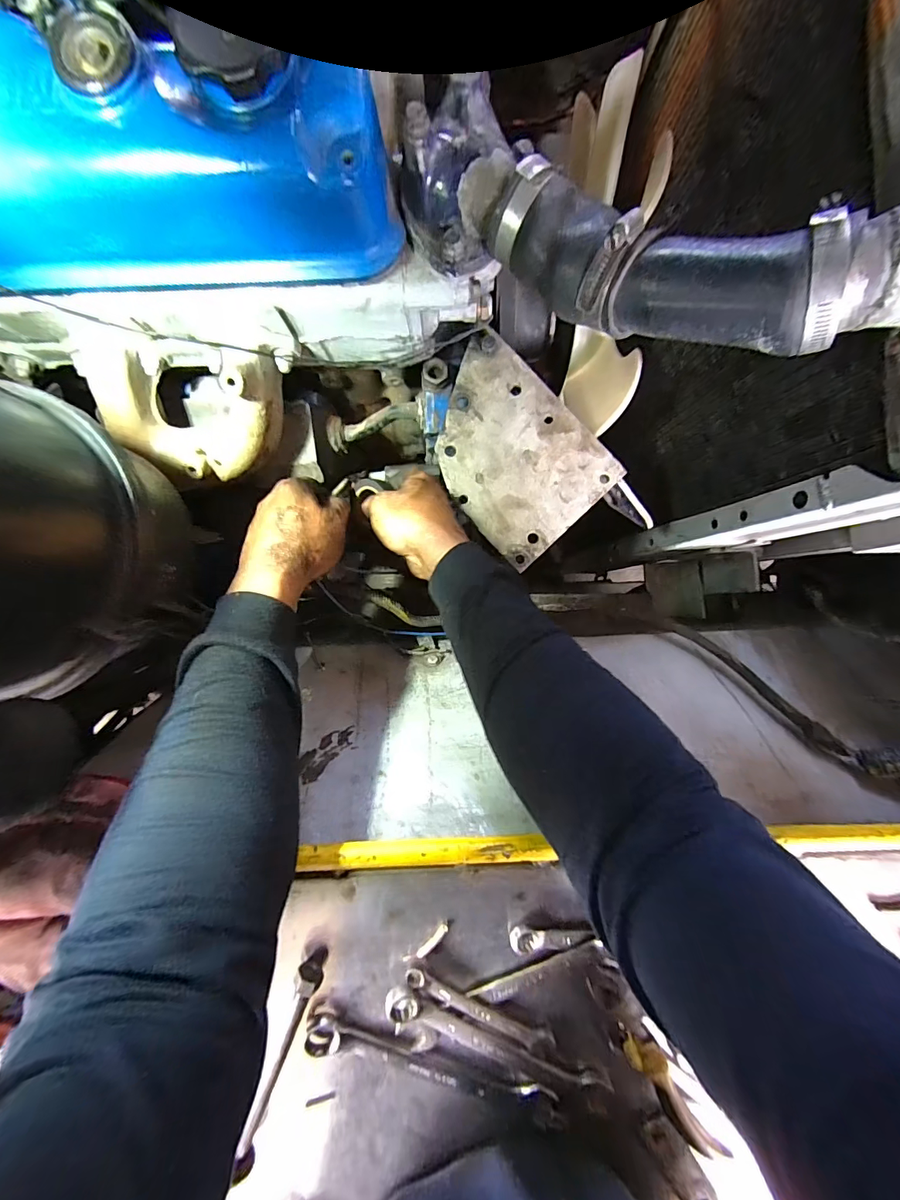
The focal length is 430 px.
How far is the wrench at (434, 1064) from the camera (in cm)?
29.6
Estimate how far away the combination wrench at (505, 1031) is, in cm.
29.5
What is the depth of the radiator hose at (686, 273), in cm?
25.0
